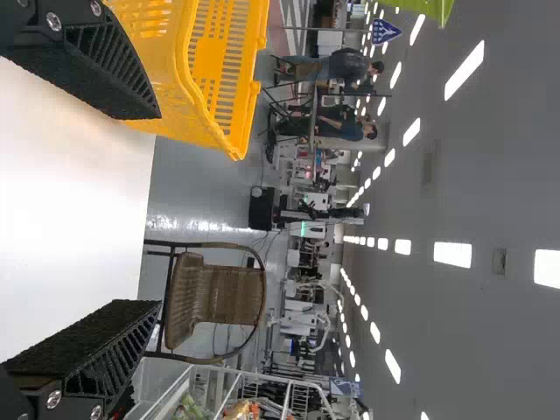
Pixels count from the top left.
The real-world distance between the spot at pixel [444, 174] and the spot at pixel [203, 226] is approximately 353 cm.
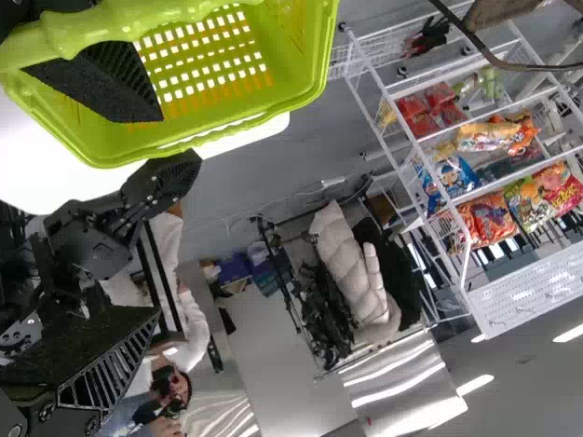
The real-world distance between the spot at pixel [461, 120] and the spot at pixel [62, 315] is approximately 168 cm.
